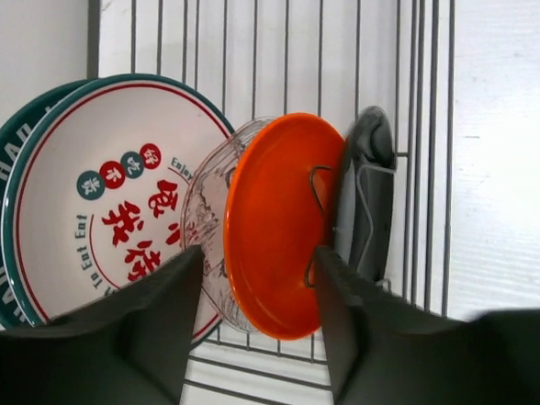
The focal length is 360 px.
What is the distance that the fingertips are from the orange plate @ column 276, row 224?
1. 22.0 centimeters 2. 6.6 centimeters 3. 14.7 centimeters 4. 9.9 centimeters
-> 2
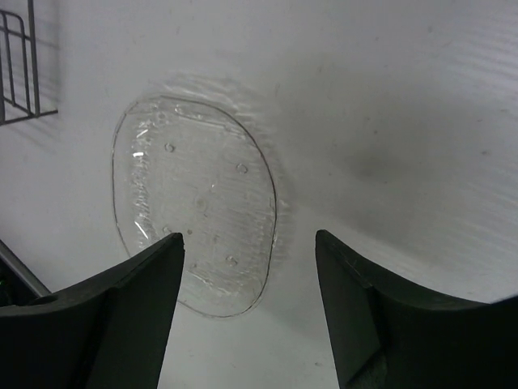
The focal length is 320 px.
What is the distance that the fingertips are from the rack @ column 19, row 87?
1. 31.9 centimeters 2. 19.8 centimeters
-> 1
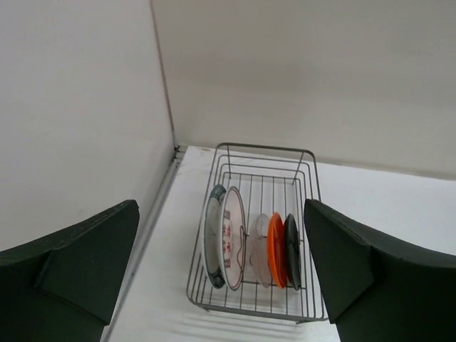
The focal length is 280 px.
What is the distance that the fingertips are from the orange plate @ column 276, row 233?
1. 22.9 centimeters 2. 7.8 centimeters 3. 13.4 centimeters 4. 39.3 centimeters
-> 4
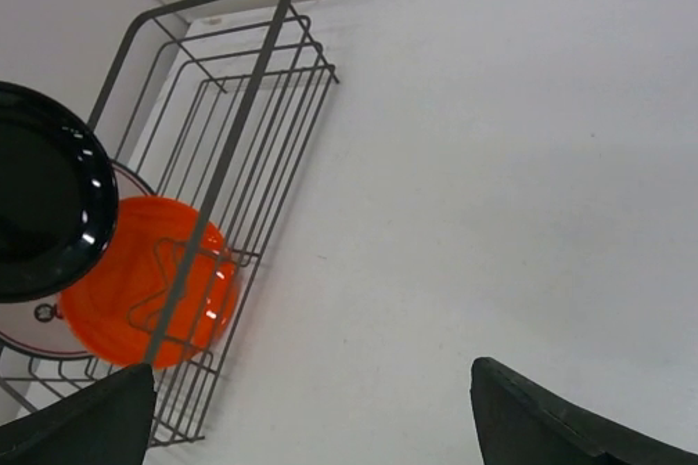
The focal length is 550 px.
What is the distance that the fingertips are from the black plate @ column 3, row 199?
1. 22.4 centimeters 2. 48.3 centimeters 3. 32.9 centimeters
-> 3
